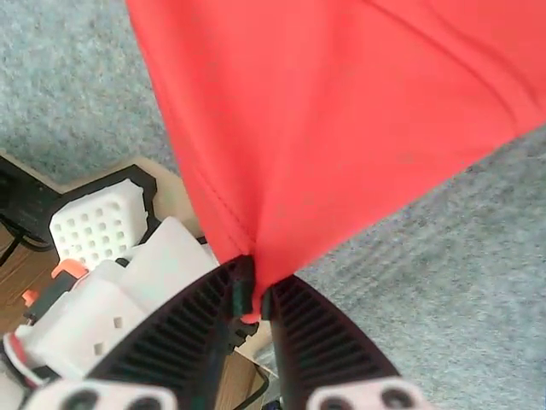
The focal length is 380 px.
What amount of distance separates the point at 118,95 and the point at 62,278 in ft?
0.367

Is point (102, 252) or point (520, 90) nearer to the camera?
point (520, 90)

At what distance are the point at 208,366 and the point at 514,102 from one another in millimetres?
128

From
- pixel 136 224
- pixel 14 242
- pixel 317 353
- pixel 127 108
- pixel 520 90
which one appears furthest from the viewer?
pixel 14 242

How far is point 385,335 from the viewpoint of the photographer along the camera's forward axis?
21.8cm

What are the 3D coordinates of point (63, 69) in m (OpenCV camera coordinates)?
(-0.099, -0.062, 0.175)

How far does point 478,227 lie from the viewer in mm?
170

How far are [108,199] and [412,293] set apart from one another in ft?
0.527

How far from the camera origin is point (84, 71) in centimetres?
17.3

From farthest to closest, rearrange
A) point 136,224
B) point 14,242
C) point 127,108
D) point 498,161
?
1. point 14,242
2. point 136,224
3. point 127,108
4. point 498,161

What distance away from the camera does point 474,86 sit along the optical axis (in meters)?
0.133

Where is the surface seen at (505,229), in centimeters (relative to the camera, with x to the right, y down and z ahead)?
(9.7, 1.0, 16.7)

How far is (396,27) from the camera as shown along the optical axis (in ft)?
0.425

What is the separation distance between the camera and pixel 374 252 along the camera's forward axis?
19.0cm

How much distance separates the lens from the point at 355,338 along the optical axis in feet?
0.308

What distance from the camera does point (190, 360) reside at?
8.7 centimetres

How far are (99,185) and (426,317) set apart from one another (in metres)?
0.187

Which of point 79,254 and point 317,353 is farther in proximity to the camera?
point 79,254

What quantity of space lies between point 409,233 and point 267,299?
0.291 ft

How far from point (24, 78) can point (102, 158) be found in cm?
5.0

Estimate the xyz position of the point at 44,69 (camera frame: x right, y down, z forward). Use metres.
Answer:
(-0.109, -0.062, 0.177)

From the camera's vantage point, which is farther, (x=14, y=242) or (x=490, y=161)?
(x=14, y=242)

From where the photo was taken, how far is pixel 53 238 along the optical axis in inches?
9.30
